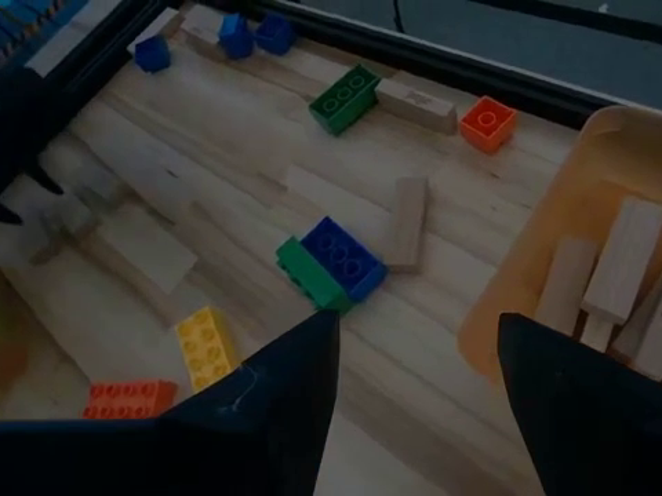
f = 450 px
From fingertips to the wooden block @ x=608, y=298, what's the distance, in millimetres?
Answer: 187 millimetres.
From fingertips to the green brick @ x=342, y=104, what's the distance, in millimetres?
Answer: 335 millimetres.
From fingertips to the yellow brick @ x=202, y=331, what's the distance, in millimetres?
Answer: 278 millimetres.
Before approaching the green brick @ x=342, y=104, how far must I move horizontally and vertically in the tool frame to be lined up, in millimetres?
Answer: 47 millimetres to the left / 38 millimetres up.
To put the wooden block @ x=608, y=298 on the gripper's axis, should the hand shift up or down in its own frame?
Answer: Down.
